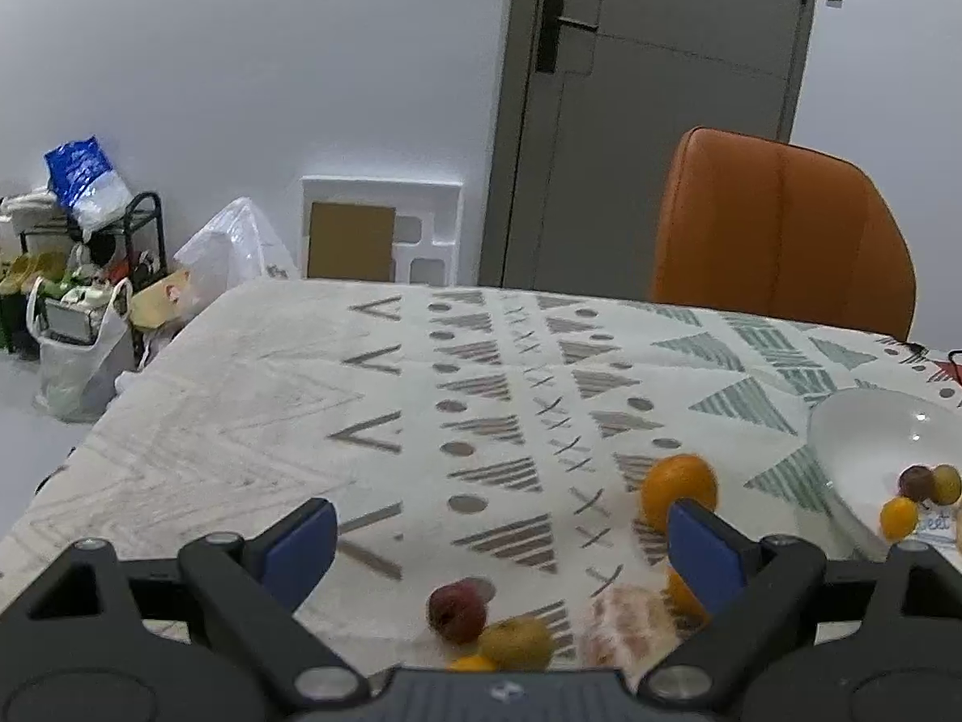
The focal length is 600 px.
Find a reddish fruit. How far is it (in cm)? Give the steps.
Pixel: (457, 608)
Endpoints: (427, 613), (486, 613)
Size in the image = 486 - 427 = 59 px
Physical size ~ 2.3 cm
Depth = focal length * physical size / size in the image = 600 * 2.3 / 59 = 23.4 cm
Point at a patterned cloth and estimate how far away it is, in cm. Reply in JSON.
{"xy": [251, 390], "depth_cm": 35.5}
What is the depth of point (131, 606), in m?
0.067
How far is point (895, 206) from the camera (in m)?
1.158
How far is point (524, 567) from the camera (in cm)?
26.3
